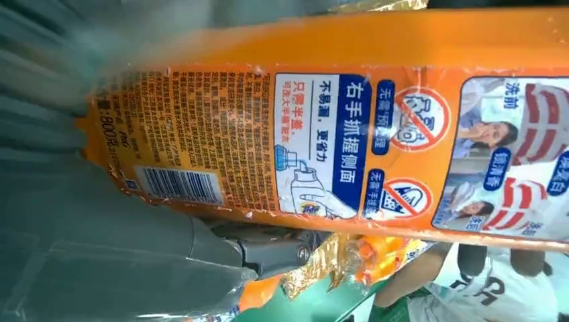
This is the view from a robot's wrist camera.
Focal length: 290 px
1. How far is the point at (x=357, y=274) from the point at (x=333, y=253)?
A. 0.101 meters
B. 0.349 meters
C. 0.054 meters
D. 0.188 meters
A
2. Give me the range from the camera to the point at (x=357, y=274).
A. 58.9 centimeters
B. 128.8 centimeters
A
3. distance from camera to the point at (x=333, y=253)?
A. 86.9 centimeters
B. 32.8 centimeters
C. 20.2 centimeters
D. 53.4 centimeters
D
